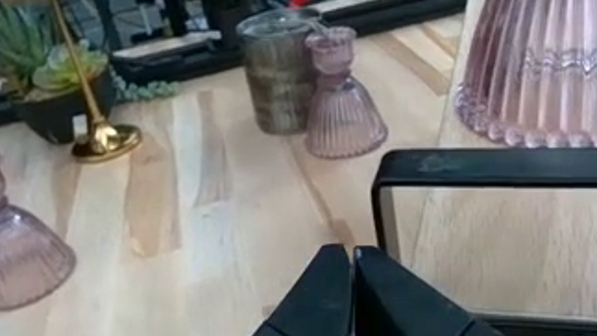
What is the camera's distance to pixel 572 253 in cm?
12.7

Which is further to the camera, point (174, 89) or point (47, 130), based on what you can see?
point (174, 89)

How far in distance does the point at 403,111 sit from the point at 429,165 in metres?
0.44

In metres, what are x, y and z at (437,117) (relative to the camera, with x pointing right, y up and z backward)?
(0.120, 0.044, -0.518)

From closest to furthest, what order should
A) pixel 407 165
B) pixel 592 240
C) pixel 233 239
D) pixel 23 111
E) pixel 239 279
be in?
pixel 407 165 → pixel 592 240 → pixel 239 279 → pixel 233 239 → pixel 23 111

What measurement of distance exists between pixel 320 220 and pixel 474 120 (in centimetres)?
24.2

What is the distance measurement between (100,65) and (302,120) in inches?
8.85

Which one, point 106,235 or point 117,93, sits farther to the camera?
point 117,93

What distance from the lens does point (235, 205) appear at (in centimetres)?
44.9

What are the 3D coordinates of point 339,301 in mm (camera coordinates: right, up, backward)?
(6, -18, -82)

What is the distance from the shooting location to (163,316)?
35.5cm

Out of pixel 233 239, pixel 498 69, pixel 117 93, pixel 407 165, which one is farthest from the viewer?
pixel 117 93

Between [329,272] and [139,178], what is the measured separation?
1.466 feet

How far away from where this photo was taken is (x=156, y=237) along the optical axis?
430 mm

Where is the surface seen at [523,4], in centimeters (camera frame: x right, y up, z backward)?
(6.2, 4.5, -16.3)

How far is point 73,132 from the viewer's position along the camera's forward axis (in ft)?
1.94

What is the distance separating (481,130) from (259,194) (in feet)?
0.97

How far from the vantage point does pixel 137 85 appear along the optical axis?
69.8 cm

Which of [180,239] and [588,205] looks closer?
[588,205]

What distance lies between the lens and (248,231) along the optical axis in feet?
1.37

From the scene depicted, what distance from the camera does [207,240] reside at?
0.42m

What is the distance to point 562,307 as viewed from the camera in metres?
0.12

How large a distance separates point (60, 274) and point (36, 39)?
0.30m
